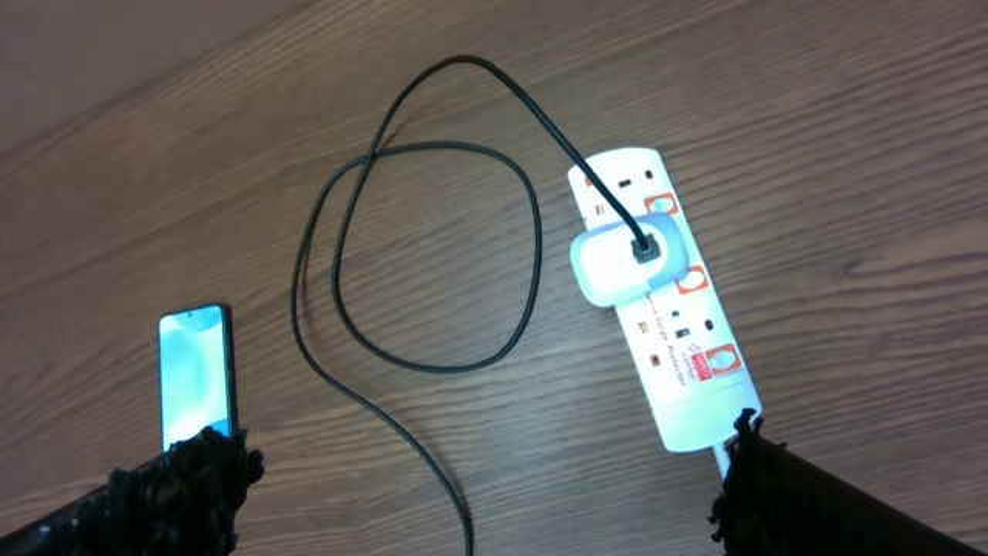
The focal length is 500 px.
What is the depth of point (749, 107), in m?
0.357
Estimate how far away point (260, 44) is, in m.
0.486
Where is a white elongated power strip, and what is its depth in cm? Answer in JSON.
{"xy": [684, 348], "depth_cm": 32.1}
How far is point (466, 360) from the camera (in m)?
0.386
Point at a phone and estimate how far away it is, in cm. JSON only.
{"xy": [193, 329], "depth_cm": 44.8}
